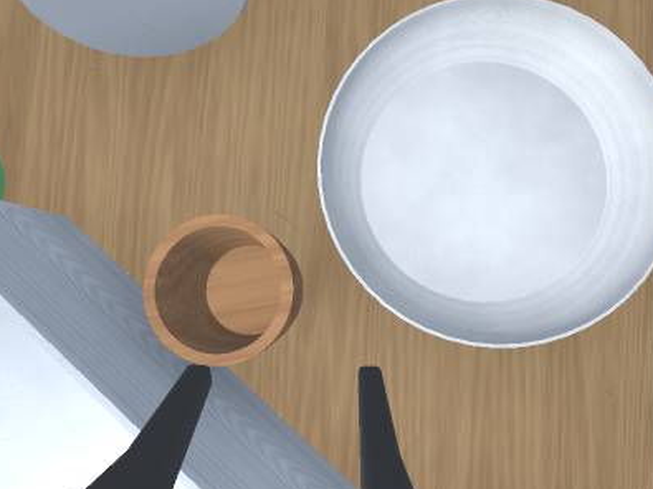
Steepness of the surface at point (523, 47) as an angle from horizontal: 38°
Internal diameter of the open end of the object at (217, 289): 4.5 centimeters
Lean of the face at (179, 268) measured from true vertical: 2°
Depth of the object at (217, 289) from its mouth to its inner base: 4.4 centimeters
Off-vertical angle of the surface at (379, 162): 90°
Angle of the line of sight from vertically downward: 8°
